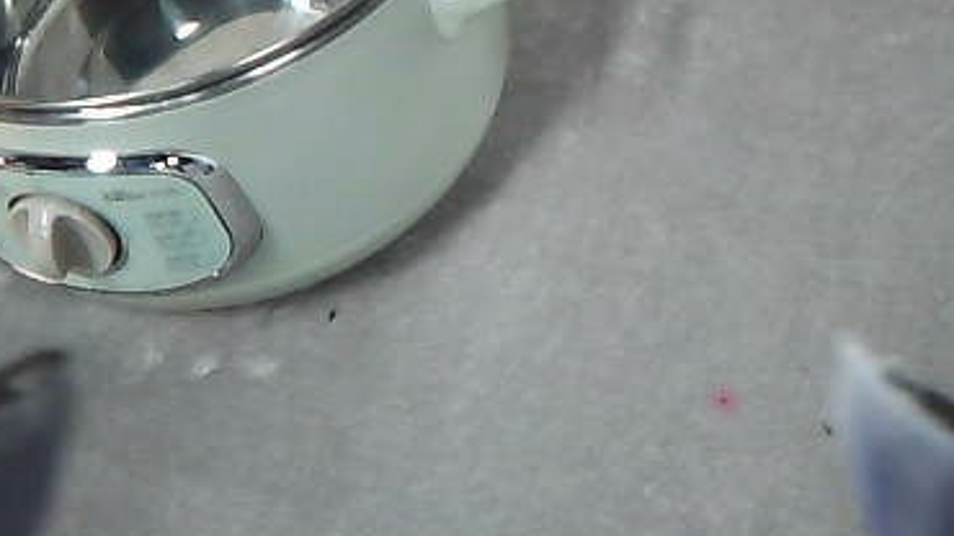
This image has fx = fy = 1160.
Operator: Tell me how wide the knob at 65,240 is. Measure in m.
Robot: That'd be about 0.037 m.
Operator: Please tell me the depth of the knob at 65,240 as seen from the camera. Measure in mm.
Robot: That's 403 mm.
